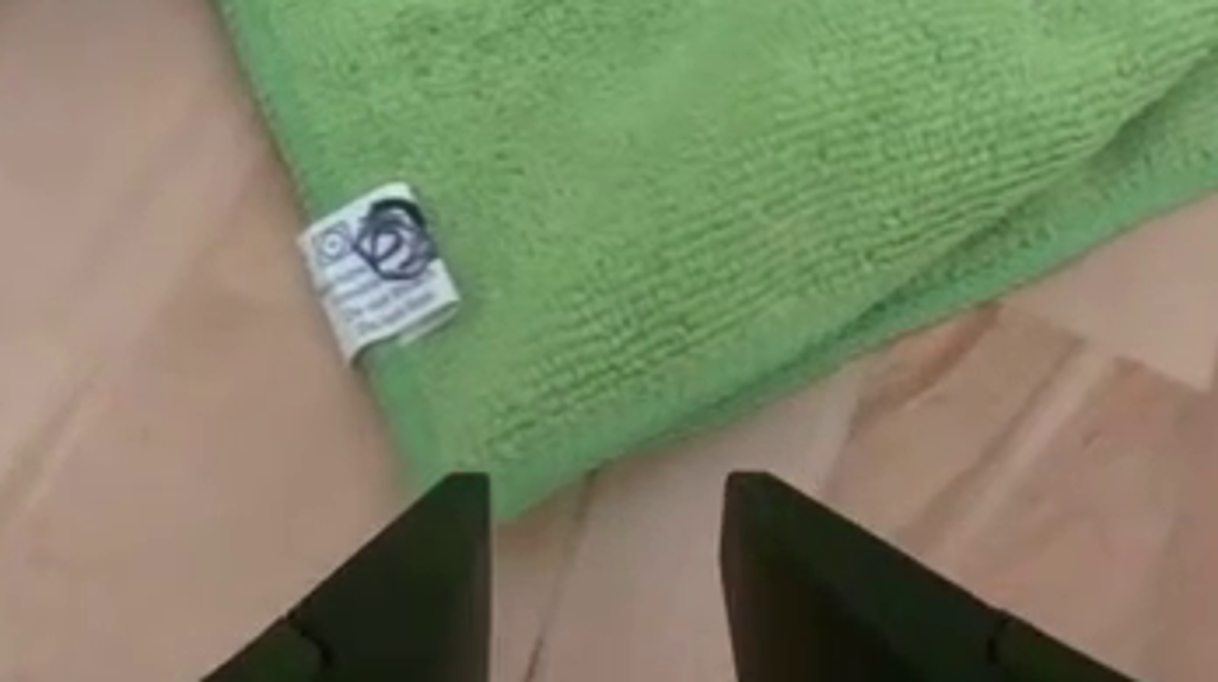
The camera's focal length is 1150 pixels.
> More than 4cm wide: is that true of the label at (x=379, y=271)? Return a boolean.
false
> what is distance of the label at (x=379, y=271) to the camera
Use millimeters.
approx. 153mm
